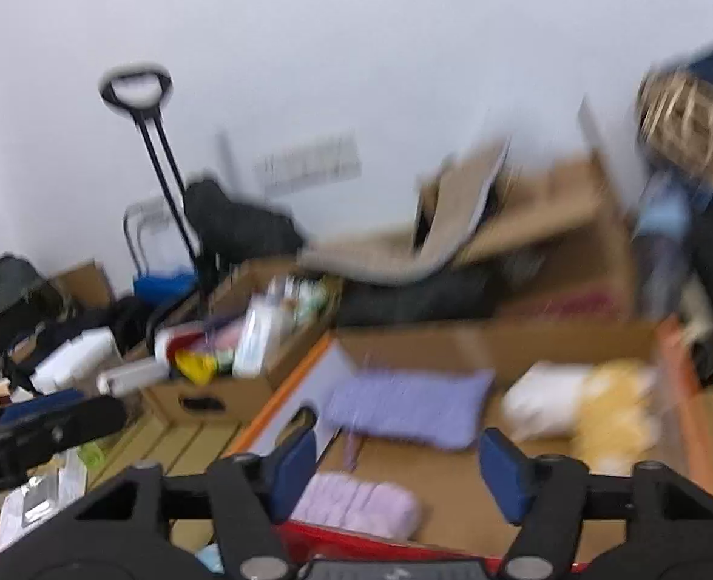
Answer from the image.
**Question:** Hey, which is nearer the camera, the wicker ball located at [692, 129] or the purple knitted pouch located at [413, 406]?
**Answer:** The purple knitted pouch.

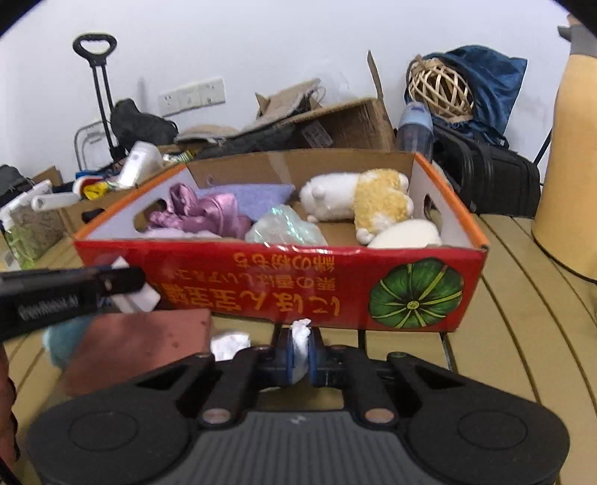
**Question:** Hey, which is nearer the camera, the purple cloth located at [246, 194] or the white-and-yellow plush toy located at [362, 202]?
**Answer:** The white-and-yellow plush toy.

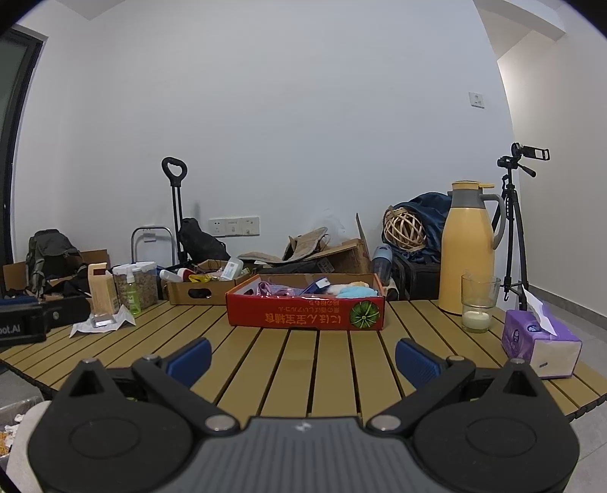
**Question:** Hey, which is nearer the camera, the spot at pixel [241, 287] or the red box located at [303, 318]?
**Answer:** The red box located at [303, 318].

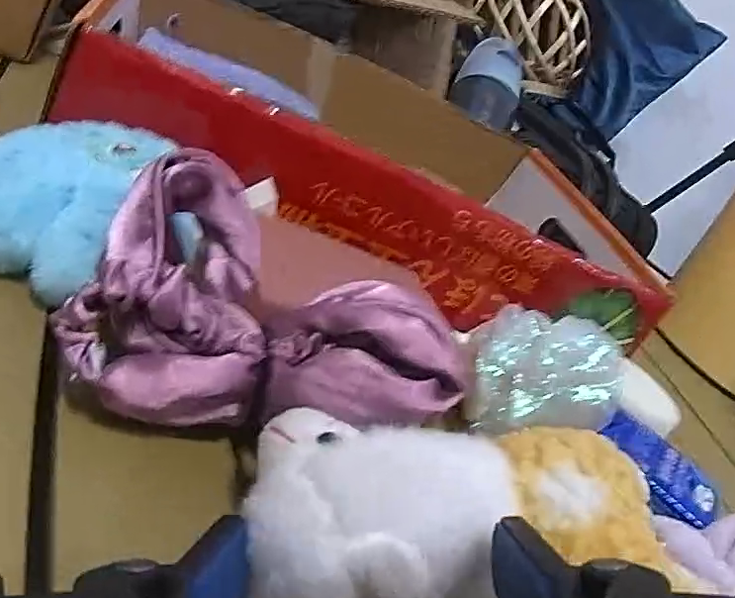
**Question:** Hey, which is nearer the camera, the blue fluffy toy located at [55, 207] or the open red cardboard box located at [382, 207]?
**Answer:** The blue fluffy toy.

